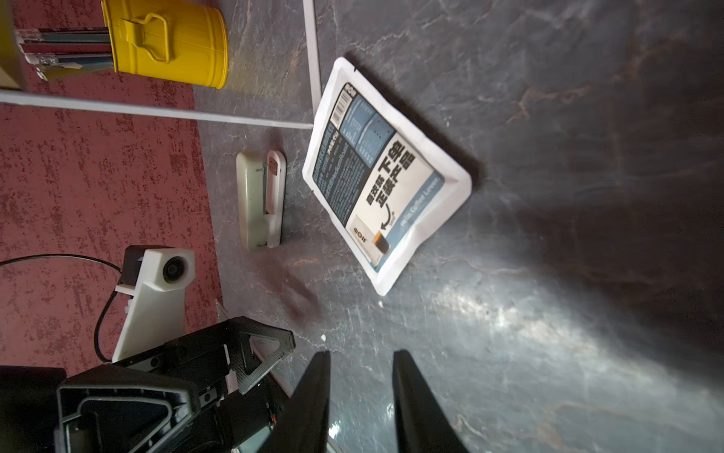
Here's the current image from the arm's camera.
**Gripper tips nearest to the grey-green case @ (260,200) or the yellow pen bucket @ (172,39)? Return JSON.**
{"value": "grey-green case"}

